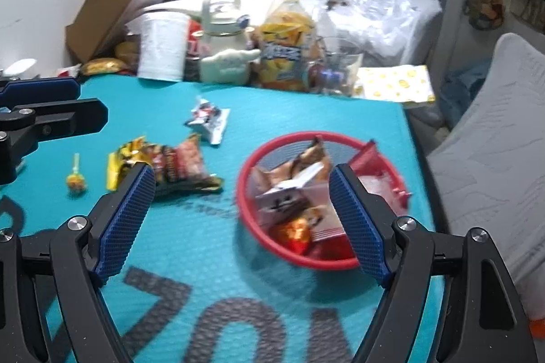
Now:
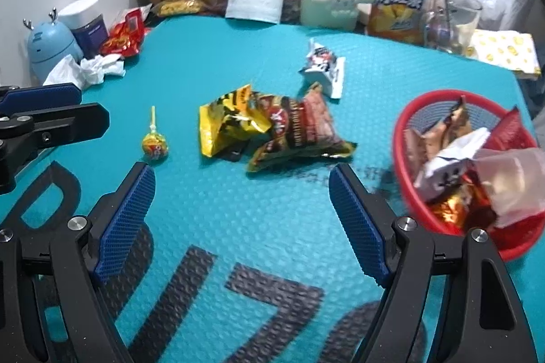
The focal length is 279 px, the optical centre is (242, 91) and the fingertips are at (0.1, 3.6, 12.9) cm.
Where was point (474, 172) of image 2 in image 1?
[306, 198]
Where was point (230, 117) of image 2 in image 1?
[125, 162]
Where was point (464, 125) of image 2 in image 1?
[320, 159]
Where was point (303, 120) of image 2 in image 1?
[175, 163]
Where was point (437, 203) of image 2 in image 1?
[283, 223]
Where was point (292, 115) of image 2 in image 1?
[167, 159]
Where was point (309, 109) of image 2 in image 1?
[180, 154]
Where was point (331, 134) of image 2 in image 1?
[199, 172]
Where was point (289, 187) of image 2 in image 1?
[170, 213]
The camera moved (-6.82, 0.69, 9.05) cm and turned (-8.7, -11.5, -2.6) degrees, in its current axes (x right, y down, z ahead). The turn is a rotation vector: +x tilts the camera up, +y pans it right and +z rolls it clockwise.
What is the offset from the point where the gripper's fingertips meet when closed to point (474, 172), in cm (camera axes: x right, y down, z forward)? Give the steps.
In image 1: (306, 198)
Lens distortion: too large to triangulate
Depth by eye ≈ 16.4 cm
Right of the camera ≈ 19.3 cm
Down from the camera ≈ 6.7 cm
Offset = (right, down, depth) − fingertips = (19.3, 6.7, 16.4) − (0.1, 3.6, 12.9) = (19.2, 3.1, 3.5) cm
Would the fingertips close on that exact spot? no
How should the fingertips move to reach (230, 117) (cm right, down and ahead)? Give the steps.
In image 1: (125, 162)
Lens distortion: too large to triangulate
Depth by eye ≈ 24.8 cm
Right of the camera = (x − centre x) × depth ÷ focal length = (230 − 242) × 24.8 ÷ 279 = -1.1 cm
Down from the camera = (y − centre y) × depth ÷ focal length = (117 − 91) × 24.8 ÷ 279 = 2.3 cm
Offset = (right, down, depth) − fingertips = (-1.1, 2.3, 24.8) − (0.1, 3.6, 12.9) = (-1.2, -1.3, 11.9) cm
Would the fingertips close on that exact spot? no
